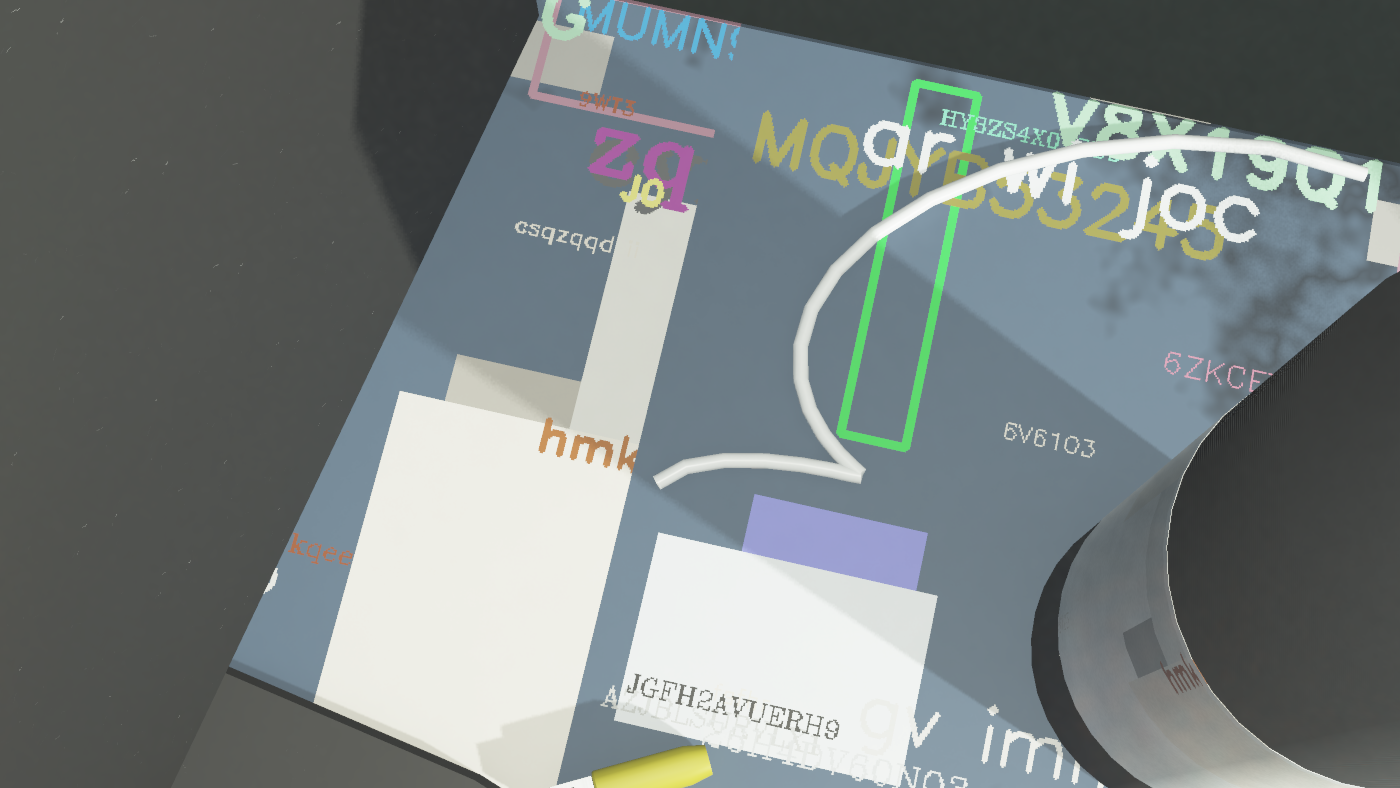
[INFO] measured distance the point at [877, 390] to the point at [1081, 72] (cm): 59.9
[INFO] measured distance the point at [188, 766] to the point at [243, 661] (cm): 3.3
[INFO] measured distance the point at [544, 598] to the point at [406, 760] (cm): 5.9
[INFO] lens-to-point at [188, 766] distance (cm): 50.8
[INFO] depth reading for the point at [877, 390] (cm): 54.6
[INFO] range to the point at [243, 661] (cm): 52.5
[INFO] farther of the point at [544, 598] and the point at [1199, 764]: point at [544, 598]
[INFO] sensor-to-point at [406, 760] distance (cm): 50.9
